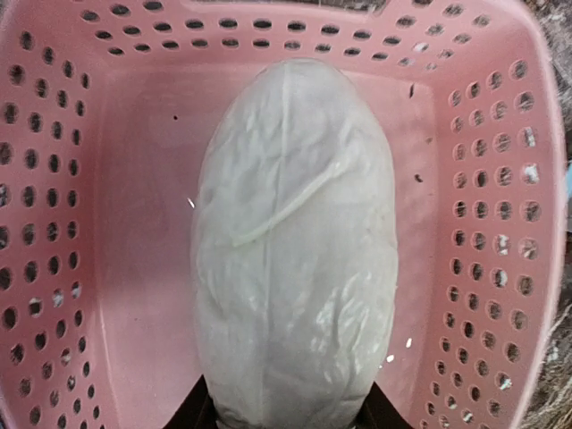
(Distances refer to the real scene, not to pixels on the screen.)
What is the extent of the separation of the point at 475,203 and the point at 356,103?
0.318ft

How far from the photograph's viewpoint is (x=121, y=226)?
14.6cm

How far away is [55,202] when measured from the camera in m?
0.11

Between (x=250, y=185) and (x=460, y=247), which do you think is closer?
(x=250, y=185)

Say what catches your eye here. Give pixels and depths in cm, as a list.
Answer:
- pink basket (500, 223): 11.0 cm

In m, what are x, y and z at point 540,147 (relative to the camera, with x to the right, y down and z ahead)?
(0.101, -0.026, 0.086)

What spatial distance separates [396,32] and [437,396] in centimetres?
19.0

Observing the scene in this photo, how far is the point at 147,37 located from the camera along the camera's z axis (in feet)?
0.38

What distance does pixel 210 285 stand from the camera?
0.208ft

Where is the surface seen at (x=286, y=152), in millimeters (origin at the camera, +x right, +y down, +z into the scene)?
(2, -14, 66)

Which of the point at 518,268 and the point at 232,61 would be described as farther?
the point at 232,61

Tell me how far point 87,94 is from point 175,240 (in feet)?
0.29

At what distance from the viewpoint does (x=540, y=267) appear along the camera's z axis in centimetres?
8.7

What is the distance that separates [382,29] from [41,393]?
0.21m

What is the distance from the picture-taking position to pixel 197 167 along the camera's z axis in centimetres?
14.9

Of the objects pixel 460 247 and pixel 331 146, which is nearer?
pixel 331 146

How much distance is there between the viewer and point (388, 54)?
13.0 centimetres

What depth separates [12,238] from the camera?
3.29 inches
